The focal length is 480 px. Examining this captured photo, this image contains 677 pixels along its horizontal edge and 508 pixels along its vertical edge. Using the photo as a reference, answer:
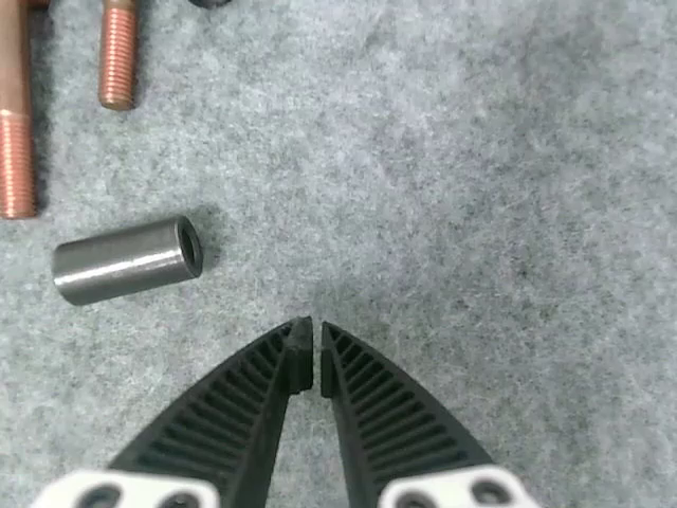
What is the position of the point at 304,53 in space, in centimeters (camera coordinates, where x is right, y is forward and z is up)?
(-1.4, 14.5, 6.1)

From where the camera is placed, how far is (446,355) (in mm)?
137

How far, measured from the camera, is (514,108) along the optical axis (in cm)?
14.3

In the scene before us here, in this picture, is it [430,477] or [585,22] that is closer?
[430,477]

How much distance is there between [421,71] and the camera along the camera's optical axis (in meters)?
0.14

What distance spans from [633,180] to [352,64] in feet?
0.30

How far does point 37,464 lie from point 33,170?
0.275 ft

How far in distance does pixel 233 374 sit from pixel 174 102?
86mm

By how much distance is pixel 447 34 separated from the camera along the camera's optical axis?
0.477ft

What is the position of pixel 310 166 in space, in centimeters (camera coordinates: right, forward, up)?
(-1.1, 14.2, 2.6)

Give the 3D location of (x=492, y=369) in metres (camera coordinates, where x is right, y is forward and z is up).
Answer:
(0.041, 0.137, -0.033)

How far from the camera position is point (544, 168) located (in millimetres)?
142

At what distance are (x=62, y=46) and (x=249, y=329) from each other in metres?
0.10

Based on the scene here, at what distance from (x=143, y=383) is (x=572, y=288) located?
126mm

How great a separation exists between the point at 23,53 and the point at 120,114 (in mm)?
31

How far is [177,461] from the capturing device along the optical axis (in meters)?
0.08

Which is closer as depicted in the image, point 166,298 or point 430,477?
point 430,477

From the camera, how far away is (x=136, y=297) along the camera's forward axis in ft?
0.46

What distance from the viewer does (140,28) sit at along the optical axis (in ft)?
0.48

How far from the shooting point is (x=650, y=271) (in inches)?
5.48

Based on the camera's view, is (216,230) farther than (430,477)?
Yes
